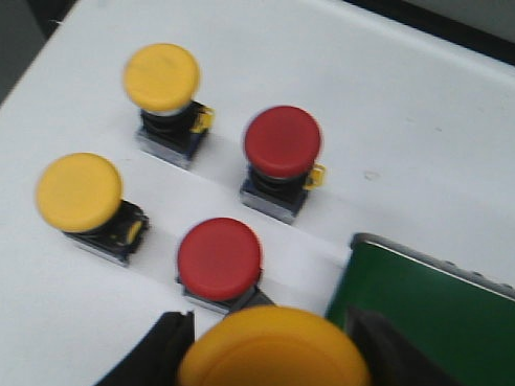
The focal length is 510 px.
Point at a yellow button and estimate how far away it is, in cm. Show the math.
Pixel: (79, 194)
Opposite edges: (37, 193), (121, 193)
Size in the image = 121 - 37 = 84 px
Physical size: about 3.7 cm
Depth = focal length * physical size / size in the image = 510 * 3.7 / 84 = 22.5 cm
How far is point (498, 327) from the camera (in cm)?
22.7
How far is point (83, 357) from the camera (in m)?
0.282
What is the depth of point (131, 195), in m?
0.312
